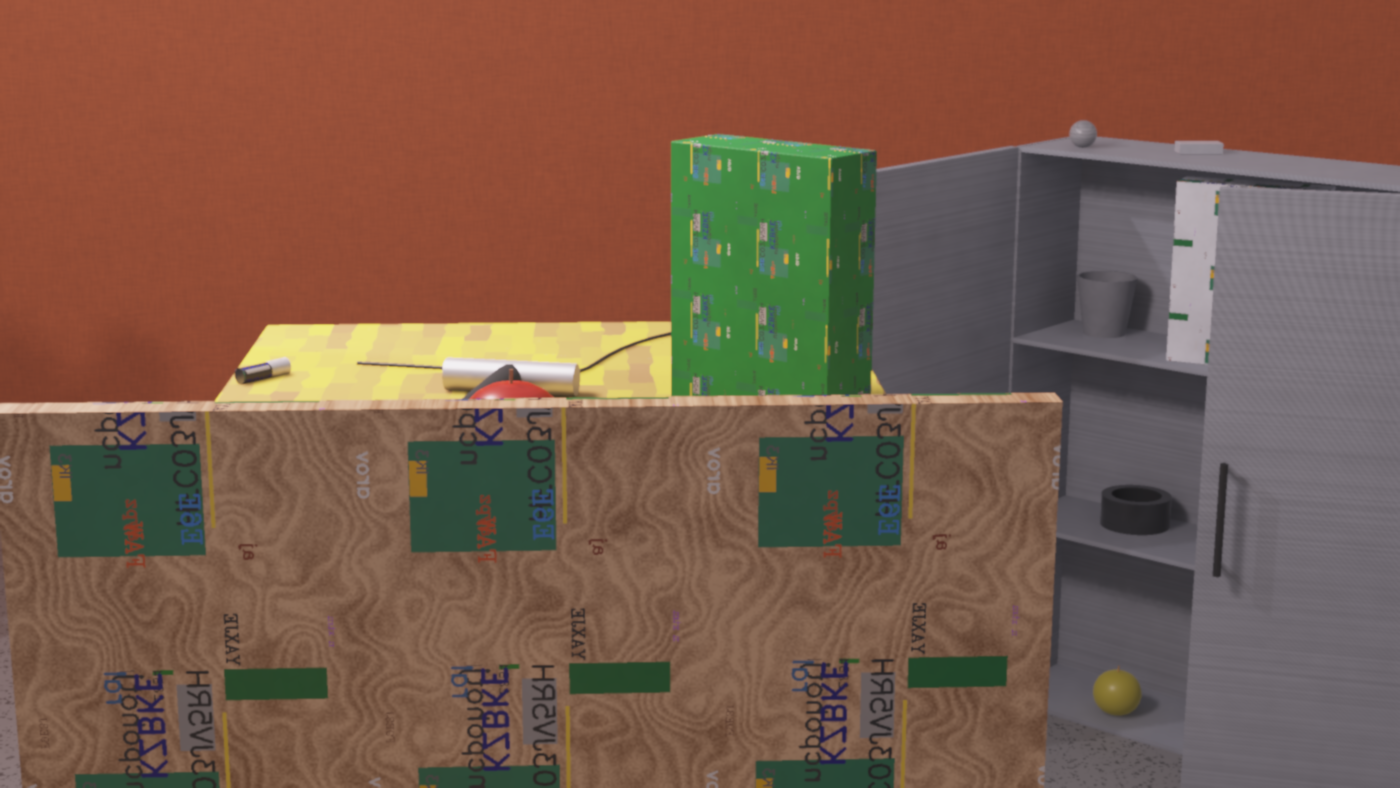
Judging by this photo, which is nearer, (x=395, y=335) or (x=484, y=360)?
(x=484, y=360)

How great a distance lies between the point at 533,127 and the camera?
4.396 meters

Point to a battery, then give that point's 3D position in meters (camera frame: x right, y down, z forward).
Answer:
(262, 371), at (-0.367, -0.019, 1.727)

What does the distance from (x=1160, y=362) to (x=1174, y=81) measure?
1686 mm

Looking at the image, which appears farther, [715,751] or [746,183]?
[746,183]

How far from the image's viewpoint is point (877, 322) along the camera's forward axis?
283.9 centimetres

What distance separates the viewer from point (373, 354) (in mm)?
1828

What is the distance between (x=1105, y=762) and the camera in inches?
118.81

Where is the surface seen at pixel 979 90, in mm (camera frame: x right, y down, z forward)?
(603, -654, 4444)

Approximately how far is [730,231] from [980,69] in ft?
9.649

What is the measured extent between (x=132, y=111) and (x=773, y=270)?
3.054 metres

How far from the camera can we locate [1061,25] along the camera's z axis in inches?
174.09

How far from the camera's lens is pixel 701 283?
5.366 ft

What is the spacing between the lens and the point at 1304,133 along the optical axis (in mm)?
4518

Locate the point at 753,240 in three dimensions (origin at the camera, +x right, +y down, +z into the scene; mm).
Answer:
(41, -119, 1594)

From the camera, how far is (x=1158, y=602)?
3226 mm

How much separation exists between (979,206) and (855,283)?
1.439 meters

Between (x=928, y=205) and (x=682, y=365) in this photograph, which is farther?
(x=928, y=205)
